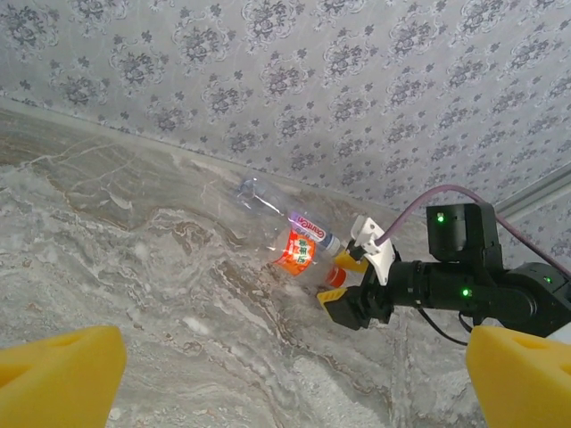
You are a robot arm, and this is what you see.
Give me the direct distance from pixel [284, 349] to pixel [137, 325]. I need it in cm.
Answer: The distance separating pixel [284, 349] and pixel [137, 325] is roughly 18 cm.
How far off is pixel [137, 325] from whoever took this picture (cm)?
Answer: Pixel [137, 325] sits 37 cm from the camera.
Less than 200 cm between the lens and pixel [524, 258]? True or false?
Answer: true
